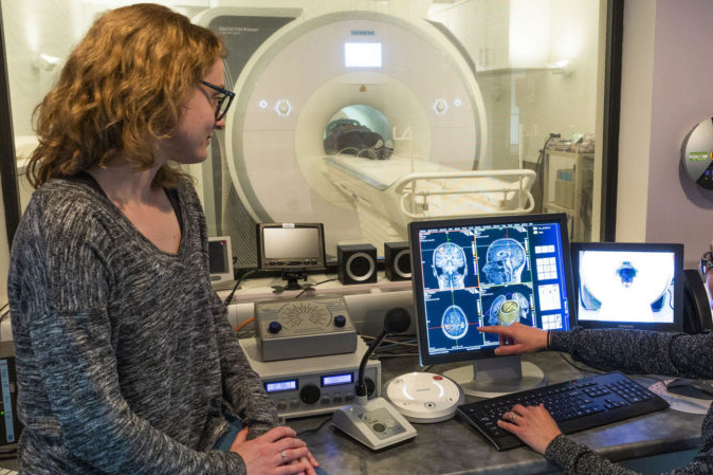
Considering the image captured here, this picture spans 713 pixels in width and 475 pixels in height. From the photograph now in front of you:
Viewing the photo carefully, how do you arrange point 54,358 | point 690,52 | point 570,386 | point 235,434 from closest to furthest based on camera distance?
point 54,358 → point 235,434 → point 570,386 → point 690,52

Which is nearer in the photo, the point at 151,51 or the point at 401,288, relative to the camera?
the point at 151,51

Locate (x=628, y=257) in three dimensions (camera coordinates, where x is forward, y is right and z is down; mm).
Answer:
(1757, 712, 53)

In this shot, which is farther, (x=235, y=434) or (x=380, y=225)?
(x=380, y=225)

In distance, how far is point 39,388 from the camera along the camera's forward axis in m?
1.06

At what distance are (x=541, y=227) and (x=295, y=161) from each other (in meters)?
0.84

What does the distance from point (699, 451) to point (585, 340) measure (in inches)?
18.6

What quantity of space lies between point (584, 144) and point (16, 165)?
1.73m

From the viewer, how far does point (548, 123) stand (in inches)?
90.1

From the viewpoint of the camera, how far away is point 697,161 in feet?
6.74

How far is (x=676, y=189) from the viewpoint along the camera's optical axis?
2.13 meters

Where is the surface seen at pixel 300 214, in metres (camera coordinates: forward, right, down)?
(2.23, -0.17, -0.07)

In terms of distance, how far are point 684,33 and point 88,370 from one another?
1925 mm

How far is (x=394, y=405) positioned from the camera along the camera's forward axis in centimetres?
157

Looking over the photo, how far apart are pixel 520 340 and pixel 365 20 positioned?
3.63 feet

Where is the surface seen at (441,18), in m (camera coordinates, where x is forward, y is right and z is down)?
(2.18, 0.27, -0.69)

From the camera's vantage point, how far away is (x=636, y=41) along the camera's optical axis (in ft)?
7.05

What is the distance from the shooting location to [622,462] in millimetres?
1636

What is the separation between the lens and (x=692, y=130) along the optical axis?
6.77 feet

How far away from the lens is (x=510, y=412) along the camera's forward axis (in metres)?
1.46

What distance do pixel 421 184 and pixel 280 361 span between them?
884mm

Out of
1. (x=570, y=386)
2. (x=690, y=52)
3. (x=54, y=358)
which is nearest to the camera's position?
(x=54, y=358)

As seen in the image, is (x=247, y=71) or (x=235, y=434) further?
(x=247, y=71)
